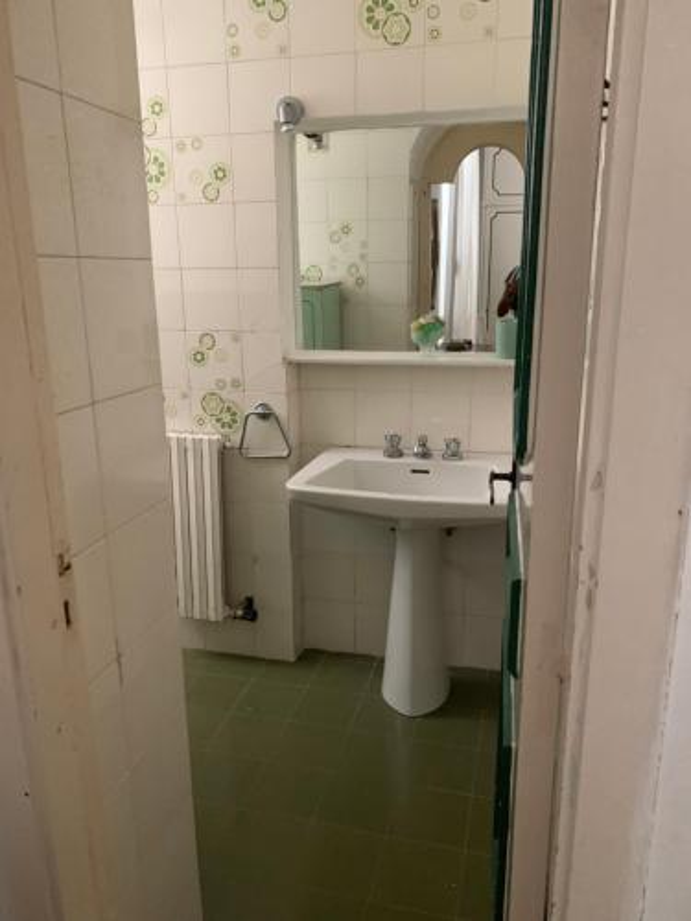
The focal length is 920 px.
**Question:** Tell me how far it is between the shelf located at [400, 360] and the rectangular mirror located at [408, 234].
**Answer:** 37 cm

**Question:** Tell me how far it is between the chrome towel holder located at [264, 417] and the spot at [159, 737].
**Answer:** 118 cm

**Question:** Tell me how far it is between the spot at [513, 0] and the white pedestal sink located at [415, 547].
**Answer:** 154 cm

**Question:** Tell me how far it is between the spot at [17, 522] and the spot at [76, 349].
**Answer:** 35 cm

